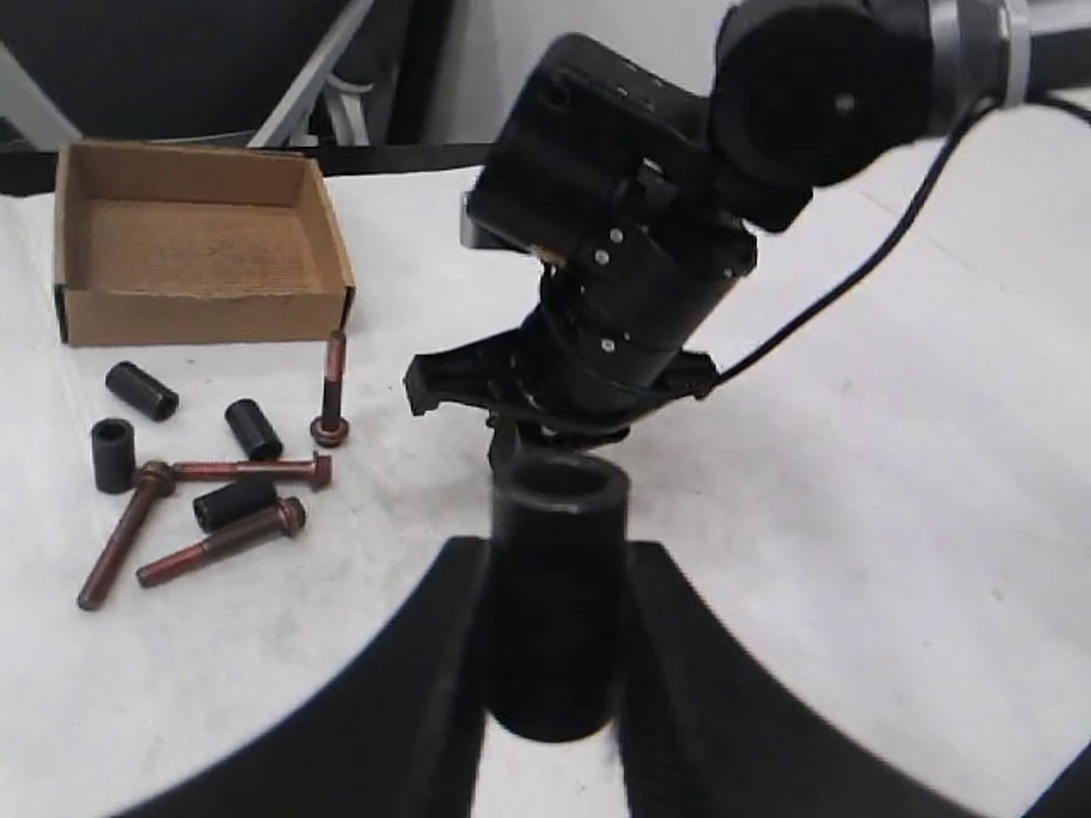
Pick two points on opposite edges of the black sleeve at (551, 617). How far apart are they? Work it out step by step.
Real size: about 3.8 cm
Edge pixels: (540, 742), (567, 451)
Size in pixels = sqrt((567 - 540)^2 + (742 - 451)^2) = 292 px
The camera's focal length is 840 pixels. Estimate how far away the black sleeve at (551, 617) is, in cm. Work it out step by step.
Distance from the camera = focal length * real size / size in pixels = 840 * 3.8 / 292 = 10.9 cm
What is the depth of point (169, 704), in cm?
32.9
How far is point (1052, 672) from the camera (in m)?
0.458
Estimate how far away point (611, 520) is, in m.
0.105
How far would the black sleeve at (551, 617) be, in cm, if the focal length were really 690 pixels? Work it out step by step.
Distance from the camera = focal length * real size / size in pixels = 690 * 3.8 / 292 = 9.0 cm
